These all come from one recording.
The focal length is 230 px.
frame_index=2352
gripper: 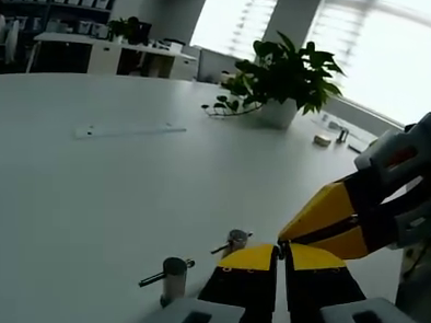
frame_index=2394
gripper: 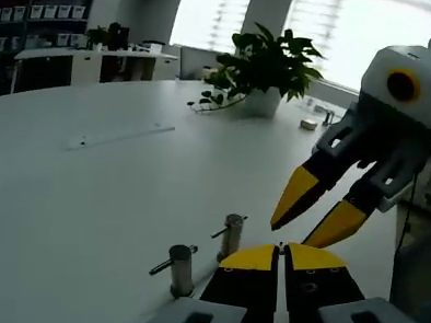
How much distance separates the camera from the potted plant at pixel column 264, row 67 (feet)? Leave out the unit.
2.5
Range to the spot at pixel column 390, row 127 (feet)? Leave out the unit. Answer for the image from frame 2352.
5.8
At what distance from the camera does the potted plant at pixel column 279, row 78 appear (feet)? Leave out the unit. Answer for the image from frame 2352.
2.5
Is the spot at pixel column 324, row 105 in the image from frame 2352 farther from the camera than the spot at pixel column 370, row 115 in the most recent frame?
yes
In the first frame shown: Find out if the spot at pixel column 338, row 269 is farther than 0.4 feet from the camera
no
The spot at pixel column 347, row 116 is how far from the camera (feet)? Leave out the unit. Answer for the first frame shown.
6.8
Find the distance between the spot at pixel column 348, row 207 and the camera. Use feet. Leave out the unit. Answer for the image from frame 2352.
0.4
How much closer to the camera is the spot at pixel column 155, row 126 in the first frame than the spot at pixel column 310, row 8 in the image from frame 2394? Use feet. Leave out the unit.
4.9
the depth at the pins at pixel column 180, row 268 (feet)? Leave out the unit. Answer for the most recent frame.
0.6
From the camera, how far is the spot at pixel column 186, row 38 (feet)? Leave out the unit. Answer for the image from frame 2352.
13.3
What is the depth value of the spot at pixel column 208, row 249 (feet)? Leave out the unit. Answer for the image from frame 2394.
0.9
